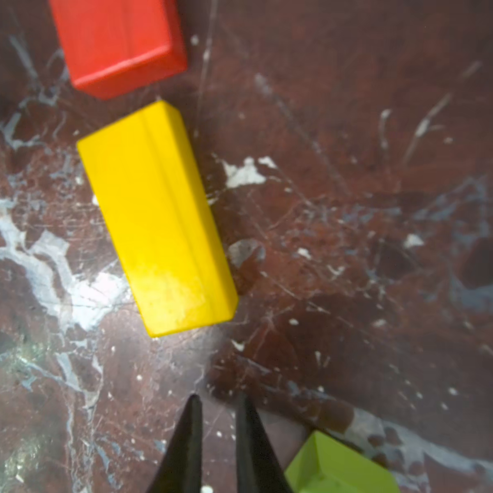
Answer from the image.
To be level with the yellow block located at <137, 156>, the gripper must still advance 1.5cm.
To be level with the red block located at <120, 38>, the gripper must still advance 2.1cm.
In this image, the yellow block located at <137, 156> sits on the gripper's left.
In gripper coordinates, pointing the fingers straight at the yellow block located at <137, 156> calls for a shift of 2.3cm left and 7.5cm up.
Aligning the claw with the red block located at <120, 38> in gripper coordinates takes 2.5cm left and 10.1cm up.
